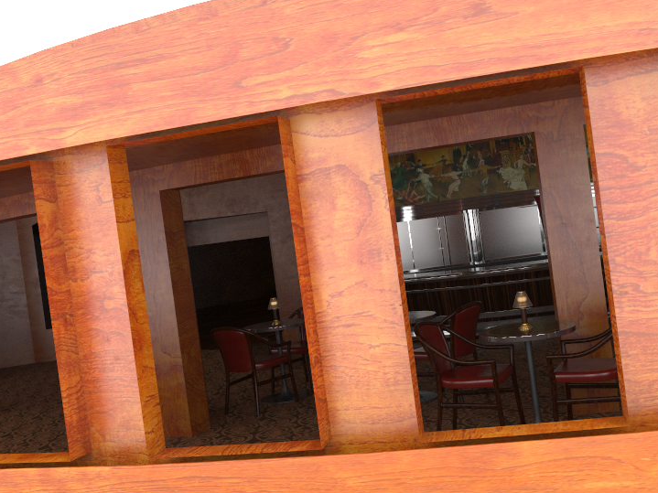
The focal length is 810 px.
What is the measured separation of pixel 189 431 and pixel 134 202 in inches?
77.0

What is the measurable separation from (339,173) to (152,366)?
4.22 ft

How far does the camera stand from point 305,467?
136 inches

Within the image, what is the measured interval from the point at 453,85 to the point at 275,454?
1.82 metres

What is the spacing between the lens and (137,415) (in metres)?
3.93

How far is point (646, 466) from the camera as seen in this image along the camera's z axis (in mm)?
3132

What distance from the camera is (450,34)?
3210 millimetres

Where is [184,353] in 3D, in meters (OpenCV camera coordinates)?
(-1.20, 0.89, 6.78)

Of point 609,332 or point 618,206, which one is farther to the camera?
point 609,332

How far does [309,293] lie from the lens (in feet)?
11.7

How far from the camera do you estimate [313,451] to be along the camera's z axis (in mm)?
3660

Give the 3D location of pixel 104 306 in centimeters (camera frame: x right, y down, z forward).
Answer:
(-108, 29, 395)

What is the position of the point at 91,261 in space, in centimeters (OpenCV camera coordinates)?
(-115, 7, 396)

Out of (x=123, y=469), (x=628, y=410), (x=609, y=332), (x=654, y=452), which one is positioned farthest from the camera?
(x=609, y=332)

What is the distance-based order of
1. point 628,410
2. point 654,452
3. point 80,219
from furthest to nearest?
1. point 80,219
2. point 628,410
3. point 654,452

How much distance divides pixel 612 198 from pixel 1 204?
20.3 ft

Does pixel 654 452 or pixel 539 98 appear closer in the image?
pixel 654 452

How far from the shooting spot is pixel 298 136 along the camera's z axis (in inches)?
142

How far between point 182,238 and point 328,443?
3.64 metres

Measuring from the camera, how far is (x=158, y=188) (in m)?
6.71

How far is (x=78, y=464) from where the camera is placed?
4063 mm

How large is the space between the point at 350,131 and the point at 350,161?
0.13 m

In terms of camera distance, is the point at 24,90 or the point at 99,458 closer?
the point at 24,90
